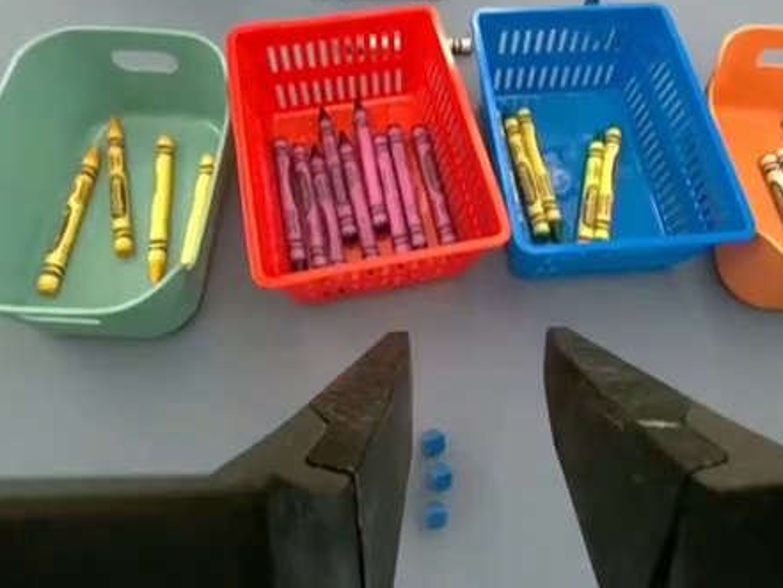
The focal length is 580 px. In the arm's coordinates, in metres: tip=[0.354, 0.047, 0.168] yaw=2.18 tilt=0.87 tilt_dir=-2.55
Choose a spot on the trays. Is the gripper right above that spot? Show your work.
Trays: pixel (66, 295)
Spot straight below the gripper: (435, 496)
Offset right in the image: about -0.183 m
Offset up in the image: about 0.090 m
Image right, in the arm's axes = (cos(yaw), sin(yaw)) = (cos(2.18), sin(2.18)) = (-0.572, 0.820)
Image up, in the arm's axes = (-sin(yaw), cos(yaw)) = (-0.820, -0.572)
Move = offset right * image right + offset up * image up = -0.183 * (-0.572, 0.820) + 0.090 * (-0.820, -0.572) = (0.031, -0.202) m
New position = tip + move = (0.354, 0.047) + (0.031, -0.202) = (0.385, -0.155) m
Distance to move = sqrt(0.031^2 + (-0.202)^2) = 0.204 m
Lined up (within 0.02 m)? 0.204 >= 0.02, so no
